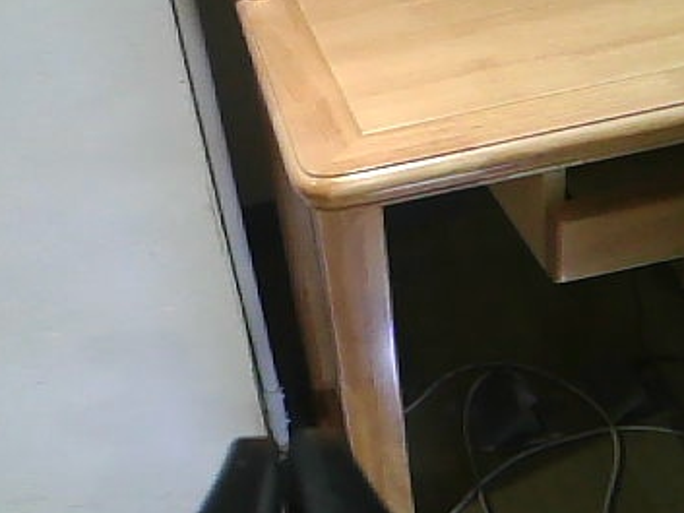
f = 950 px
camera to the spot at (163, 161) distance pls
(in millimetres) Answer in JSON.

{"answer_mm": 833}

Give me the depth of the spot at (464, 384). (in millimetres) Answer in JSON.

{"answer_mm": 1469}

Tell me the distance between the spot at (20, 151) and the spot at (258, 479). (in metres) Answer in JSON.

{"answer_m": 0.754}

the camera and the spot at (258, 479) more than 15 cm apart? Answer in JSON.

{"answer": false}

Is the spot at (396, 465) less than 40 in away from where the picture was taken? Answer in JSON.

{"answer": true}

